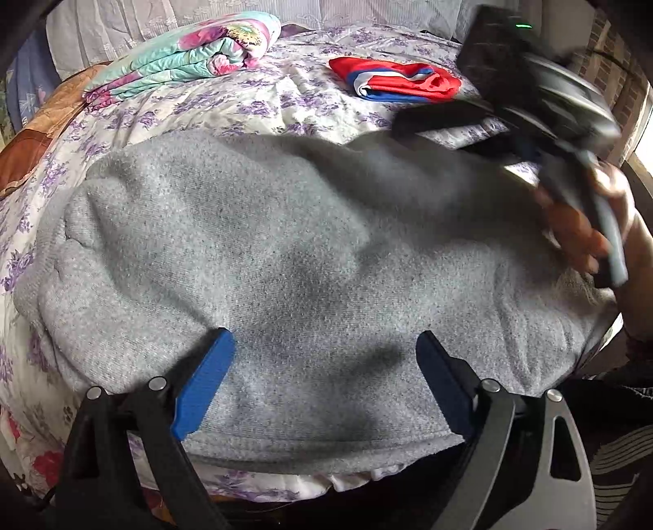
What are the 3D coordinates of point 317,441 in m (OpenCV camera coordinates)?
(-0.003, 0.073, 0.087)

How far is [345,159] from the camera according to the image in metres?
0.145

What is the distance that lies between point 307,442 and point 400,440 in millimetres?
41

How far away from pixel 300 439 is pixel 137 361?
0.078 meters

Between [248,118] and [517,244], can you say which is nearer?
[517,244]

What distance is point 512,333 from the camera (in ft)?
0.363

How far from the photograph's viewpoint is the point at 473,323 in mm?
118

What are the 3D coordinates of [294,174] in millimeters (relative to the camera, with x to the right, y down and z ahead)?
(-17, -53, 135)

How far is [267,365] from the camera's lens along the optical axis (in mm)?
104

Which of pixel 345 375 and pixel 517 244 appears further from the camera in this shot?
pixel 517 244

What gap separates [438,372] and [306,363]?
0.056 metres

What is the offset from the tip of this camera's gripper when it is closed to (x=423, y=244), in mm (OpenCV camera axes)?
(57, -48, 4)

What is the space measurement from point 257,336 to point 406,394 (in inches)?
2.91

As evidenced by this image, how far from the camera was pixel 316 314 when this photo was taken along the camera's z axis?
0.371 ft

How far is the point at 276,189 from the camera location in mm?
126

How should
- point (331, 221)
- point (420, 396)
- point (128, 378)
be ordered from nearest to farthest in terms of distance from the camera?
1. point (128, 378)
2. point (420, 396)
3. point (331, 221)

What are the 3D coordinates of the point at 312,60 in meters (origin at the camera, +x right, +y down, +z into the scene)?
(-0.029, -0.476, 0.433)

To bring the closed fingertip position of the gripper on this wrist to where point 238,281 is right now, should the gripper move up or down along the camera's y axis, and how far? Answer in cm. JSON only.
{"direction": "up", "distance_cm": 2.8}

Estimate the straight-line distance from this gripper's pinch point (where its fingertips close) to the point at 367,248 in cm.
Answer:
5.1

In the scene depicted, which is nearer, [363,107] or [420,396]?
[420,396]

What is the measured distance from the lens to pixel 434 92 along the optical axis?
1.074 feet

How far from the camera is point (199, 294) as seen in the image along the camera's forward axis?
4.05 inches

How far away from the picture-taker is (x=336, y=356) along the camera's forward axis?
0.107 metres

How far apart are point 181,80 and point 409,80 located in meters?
0.432

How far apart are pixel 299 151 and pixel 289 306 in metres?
0.096

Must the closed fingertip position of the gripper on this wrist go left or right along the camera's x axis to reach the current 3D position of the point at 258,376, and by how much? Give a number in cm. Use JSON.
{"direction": "left", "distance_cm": 2.9}

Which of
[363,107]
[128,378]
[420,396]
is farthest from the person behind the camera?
[363,107]
